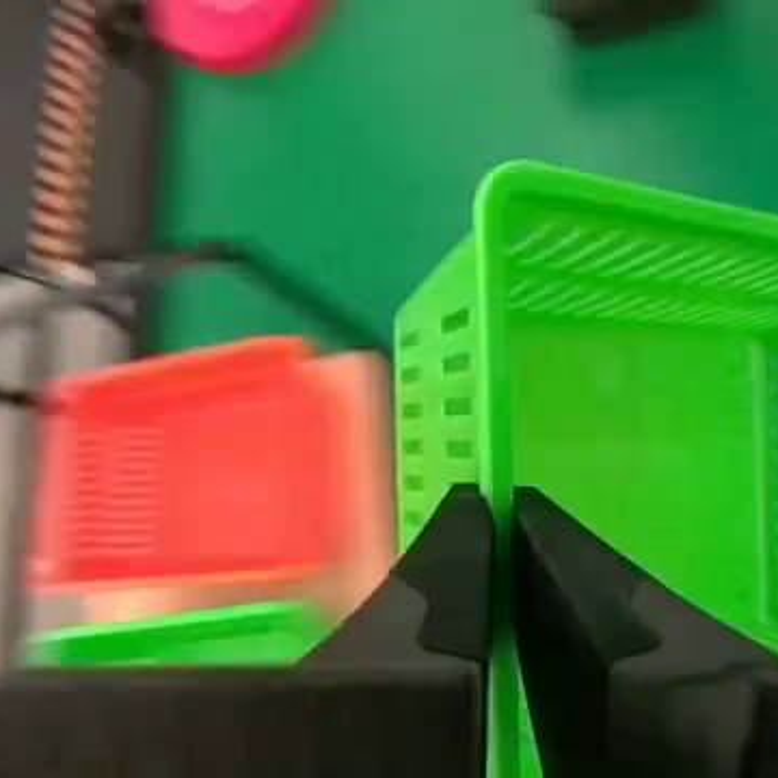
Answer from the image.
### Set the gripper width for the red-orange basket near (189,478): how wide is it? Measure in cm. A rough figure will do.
16 centimetres

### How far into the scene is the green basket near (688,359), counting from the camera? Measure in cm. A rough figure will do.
19 centimetres

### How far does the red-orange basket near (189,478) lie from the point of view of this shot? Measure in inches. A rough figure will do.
15 inches

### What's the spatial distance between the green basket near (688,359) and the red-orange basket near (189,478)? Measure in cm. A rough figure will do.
29 centimetres

